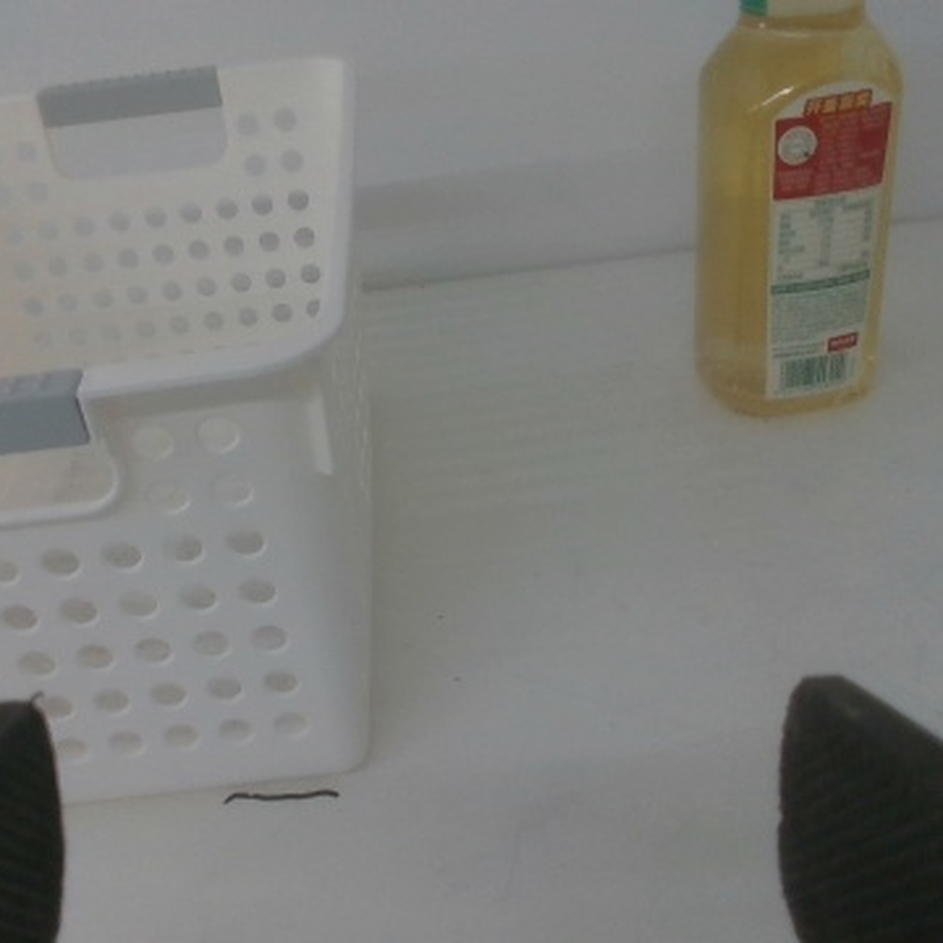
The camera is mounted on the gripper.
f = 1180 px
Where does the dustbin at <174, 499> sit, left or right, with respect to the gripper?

left

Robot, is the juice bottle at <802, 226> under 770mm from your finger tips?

Yep.

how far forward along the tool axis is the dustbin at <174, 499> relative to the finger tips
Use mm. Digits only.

143

